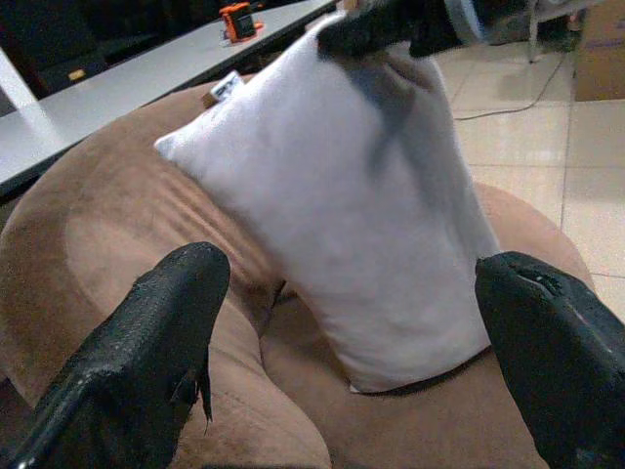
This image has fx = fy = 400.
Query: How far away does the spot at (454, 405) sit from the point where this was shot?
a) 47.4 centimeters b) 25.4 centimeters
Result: a
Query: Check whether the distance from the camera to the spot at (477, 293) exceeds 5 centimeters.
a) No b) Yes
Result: b
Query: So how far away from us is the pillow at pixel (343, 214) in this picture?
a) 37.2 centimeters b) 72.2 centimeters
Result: a
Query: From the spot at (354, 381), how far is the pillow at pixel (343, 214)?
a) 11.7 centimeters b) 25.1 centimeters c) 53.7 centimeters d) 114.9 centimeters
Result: b
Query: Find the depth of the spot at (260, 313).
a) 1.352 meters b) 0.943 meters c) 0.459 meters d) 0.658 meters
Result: d
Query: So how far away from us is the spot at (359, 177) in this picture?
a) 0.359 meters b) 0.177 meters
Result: a
